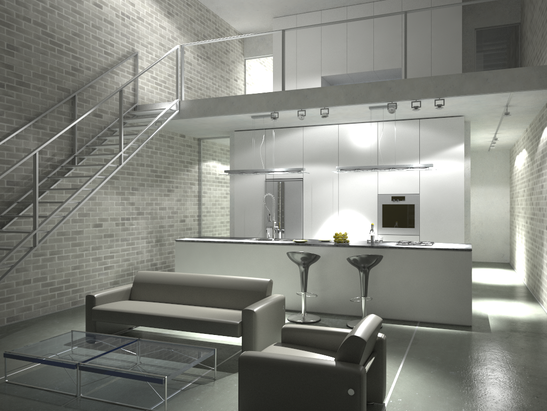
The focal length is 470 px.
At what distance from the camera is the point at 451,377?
4.22m

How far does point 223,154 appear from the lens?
10157mm

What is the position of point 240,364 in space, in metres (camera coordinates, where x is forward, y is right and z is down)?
(3.13, -0.22, 1.05)

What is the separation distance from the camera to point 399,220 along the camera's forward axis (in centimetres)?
813

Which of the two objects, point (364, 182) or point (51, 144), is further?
point (364, 182)

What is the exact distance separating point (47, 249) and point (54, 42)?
2.93 metres

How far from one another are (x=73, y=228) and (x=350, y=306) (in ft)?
13.8

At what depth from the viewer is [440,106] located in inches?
255

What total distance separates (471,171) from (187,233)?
7.96 metres

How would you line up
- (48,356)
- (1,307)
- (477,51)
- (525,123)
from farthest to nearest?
(477,51) → (525,123) → (1,307) → (48,356)

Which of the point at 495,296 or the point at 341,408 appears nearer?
the point at 341,408

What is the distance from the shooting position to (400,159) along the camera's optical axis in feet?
26.6

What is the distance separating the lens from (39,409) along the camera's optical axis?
3548mm

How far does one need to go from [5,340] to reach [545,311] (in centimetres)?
706

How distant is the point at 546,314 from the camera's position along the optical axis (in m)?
6.62

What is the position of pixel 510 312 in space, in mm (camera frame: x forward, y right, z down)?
(6750, 3383, 1526)

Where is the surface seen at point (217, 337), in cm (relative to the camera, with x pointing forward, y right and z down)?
(547, -64, 153)

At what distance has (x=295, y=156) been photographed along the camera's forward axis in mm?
8850

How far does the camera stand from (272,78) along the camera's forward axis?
12.3 meters

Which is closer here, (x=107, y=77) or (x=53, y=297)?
(x=53, y=297)

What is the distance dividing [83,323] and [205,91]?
6171 mm

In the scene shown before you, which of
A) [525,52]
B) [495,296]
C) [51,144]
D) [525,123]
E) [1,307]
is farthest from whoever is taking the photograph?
[525,52]

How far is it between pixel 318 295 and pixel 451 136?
3503mm
